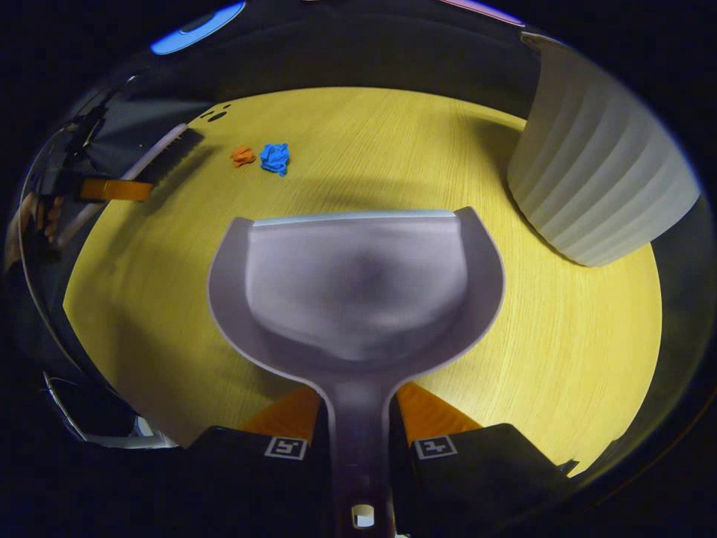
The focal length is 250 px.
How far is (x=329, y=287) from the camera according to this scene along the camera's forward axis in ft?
0.527

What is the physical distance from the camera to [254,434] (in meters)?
0.061

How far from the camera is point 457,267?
15.9cm

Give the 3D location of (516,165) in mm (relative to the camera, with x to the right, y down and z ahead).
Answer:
(162, -122, 184)

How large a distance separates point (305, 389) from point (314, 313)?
0.192ft

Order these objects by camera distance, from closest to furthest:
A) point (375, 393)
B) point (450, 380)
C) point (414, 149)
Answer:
point (375, 393)
point (450, 380)
point (414, 149)

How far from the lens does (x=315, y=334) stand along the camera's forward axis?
0.485 ft

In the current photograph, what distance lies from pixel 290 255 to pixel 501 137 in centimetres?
36.4

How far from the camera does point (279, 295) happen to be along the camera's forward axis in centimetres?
15.9

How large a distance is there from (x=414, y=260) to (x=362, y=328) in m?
0.064

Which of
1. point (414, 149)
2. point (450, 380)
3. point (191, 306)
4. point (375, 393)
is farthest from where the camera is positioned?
point (414, 149)

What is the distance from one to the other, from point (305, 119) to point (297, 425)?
16.40 inches

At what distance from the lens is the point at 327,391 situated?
102 mm

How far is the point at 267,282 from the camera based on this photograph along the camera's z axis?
0.533 ft

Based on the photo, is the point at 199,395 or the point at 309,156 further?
the point at 309,156

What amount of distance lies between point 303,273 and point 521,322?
0.176 meters

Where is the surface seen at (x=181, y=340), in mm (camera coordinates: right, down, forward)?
(-167, 75, 169)

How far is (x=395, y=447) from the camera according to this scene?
6.6 cm

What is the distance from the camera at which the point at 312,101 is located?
34.1cm

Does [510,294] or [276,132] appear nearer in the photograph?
[510,294]

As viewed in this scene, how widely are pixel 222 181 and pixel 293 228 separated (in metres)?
0.173

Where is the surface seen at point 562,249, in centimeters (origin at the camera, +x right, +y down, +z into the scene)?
(19.6, -2.3, 16.7)

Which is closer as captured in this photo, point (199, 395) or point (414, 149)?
point (199, 395)
